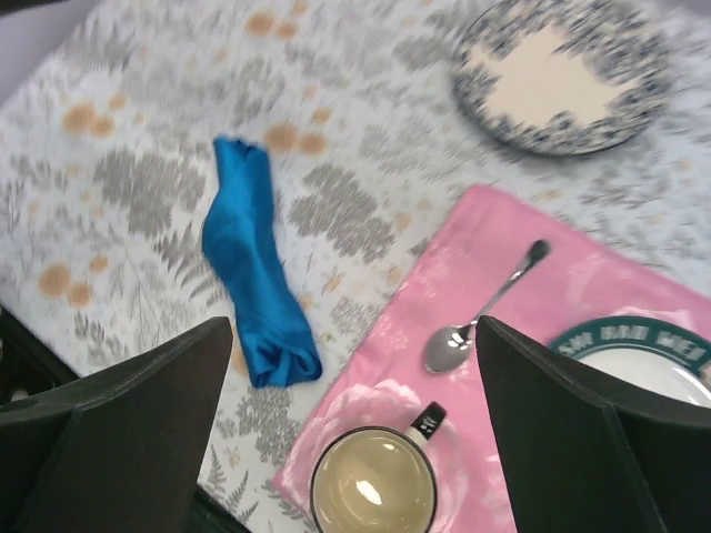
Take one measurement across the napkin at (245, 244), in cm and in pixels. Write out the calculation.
Actual size ~ 27.2 cm
Edges: (218, 138), (281, 385)
Size in pixels = sqrt((281 - 218)**2 + (385 - 138)**2) = 255 px
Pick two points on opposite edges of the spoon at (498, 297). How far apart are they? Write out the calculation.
Actual size ~ 16.9 cm
Edges: (426, 370), (550, 246)
Size in pixels = sqrt((550 - 426)**2 + (370 - 246)**2) = 175 px
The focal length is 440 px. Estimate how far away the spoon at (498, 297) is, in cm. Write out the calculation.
Distance = focal length * actual size / size in pixels = 440 * 16.9 / 175 = 42.5 cm
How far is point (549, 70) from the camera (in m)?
0.474
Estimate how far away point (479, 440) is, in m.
0.374
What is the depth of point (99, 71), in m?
0.581
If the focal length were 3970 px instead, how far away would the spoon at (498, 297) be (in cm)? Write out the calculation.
Distance = focal length * actual size / size in pixels = 3970 * 16.9 / 175 = 383.4 cm
